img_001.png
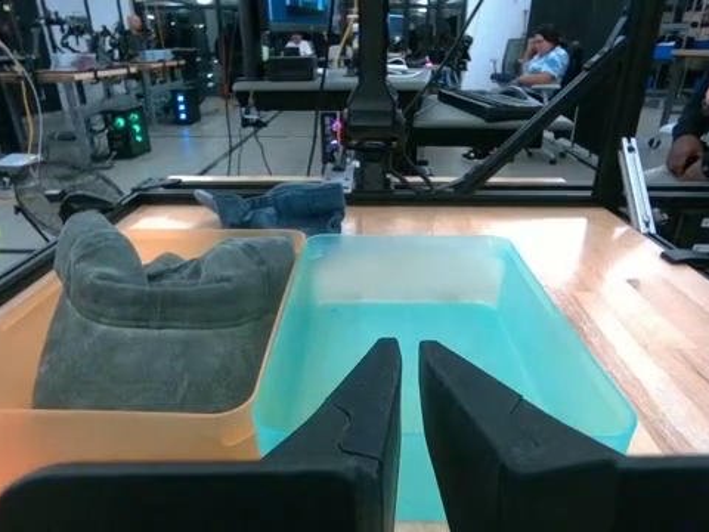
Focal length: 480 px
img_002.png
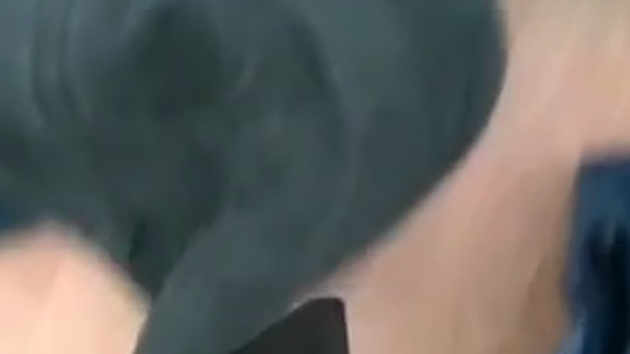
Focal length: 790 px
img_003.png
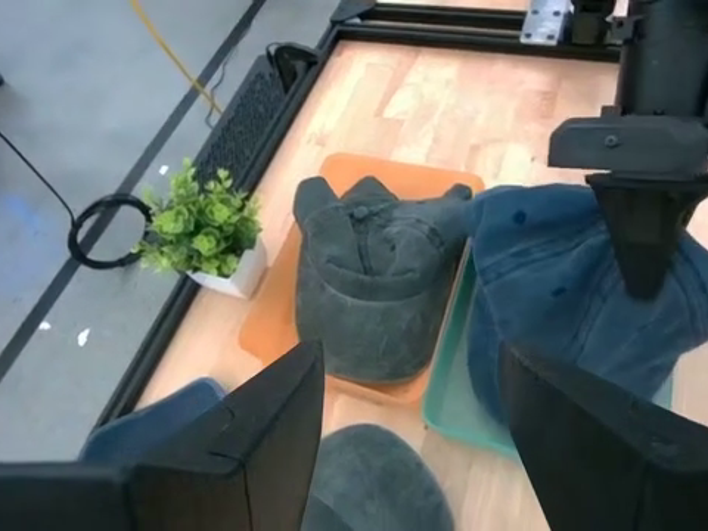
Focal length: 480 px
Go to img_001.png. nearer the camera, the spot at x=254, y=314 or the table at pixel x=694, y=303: The spot at x=254, y=314
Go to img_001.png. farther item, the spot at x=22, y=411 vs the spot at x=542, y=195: The spot at x=542, y=195
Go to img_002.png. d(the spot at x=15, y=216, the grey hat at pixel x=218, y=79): 11.4 cm
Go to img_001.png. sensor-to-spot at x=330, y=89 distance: 111.3 cm
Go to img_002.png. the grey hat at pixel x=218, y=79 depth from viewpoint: 28.2 cm
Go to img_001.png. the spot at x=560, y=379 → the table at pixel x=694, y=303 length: 26.6 cm
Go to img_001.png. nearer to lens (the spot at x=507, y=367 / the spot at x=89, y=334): The spot at x=89, y=334
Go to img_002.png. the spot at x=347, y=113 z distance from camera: 29.3 cm
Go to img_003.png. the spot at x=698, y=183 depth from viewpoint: 22.2 cm
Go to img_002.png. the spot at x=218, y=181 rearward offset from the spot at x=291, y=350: 21.2 cm
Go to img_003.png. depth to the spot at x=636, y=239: 26.6 cm
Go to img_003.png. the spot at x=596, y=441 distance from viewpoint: 6.7 cm
